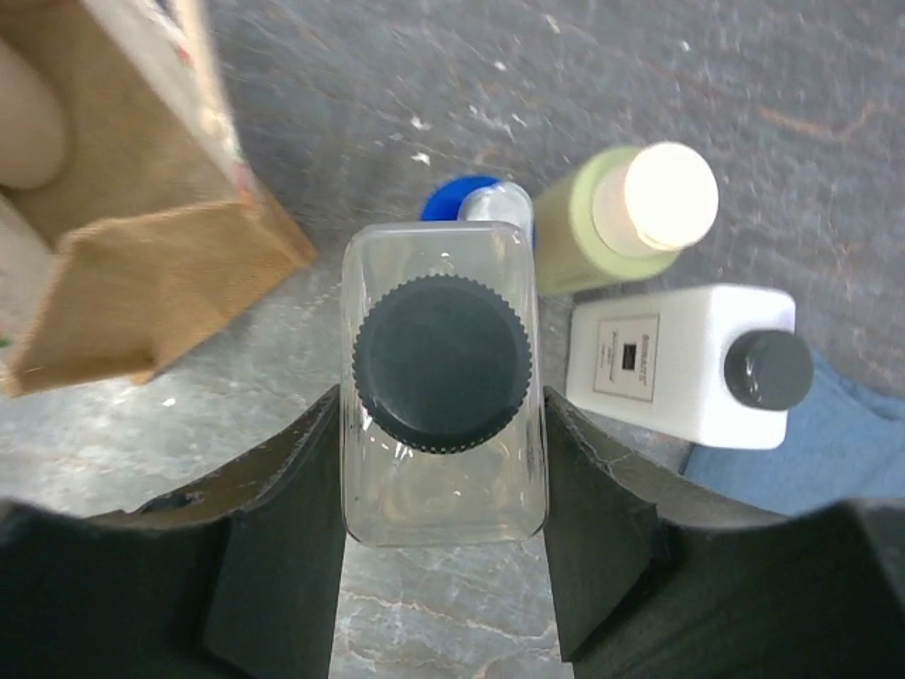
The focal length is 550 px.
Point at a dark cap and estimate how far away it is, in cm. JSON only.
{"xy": [441, 361], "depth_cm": 11.5}
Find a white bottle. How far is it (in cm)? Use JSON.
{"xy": [709, 367], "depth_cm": 24.8}
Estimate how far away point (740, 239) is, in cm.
43.2
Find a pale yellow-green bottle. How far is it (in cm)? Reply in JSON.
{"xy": [614, 222], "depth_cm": 25.7}
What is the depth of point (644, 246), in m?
0.253
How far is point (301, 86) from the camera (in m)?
0.367
